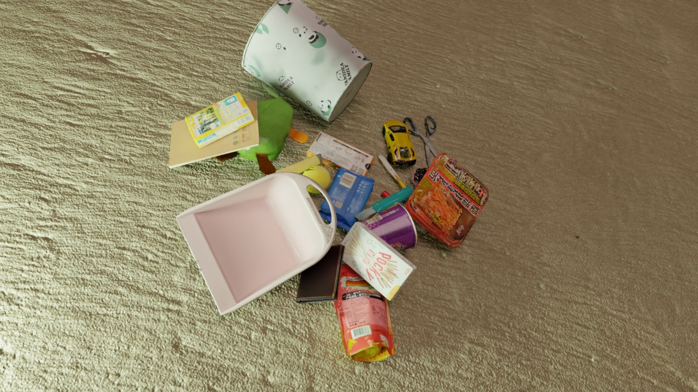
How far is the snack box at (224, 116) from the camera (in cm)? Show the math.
Opposite edges: (190, 133), (247, 105)
Actual size parallel to the image plane ≈ 14.2 cm
Apparent size = sqrt((247 - 190)^2 + (133 - 105)^2) = 64 px
Focal length ≈ 500 px
Distance = focal length * actual size / apparent size = 500 * 14.2 / 64 = 110.9 cm
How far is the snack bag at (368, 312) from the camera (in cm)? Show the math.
Opposite edges: (345, 264), (368, 361)
Actual size parallel to the image plane ≈ 20.5 cm
Apparent size = sqrt((368 - 345)^2 + (361 - 264)^2) = 100 px
Distance = focal length * actual size / apparent size = 500 * 20.5 / 100 = 102.5 cm
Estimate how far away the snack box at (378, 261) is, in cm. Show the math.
Opposite edges: (345, 235), (403, 283)
Actual size parallel to the image plane ≈ 15.4 cm
Apparent size = sqrt((403 - 345)^2 + (283 - 235)^2) = 75 px
Distance = focal length * actual size / apparent size = 500 * 15.4 / 75 = 102.7 cm
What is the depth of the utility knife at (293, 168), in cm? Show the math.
Opposite edges: (258, 164), (320, 164)
Actual size parallel to the image plane ≈ 14.4 cm
Apparent size = 320 - 258 = 62 px
Distance = focal length * actual size / apparent size = 500 * 14.4 / 62 = 116.1 cm
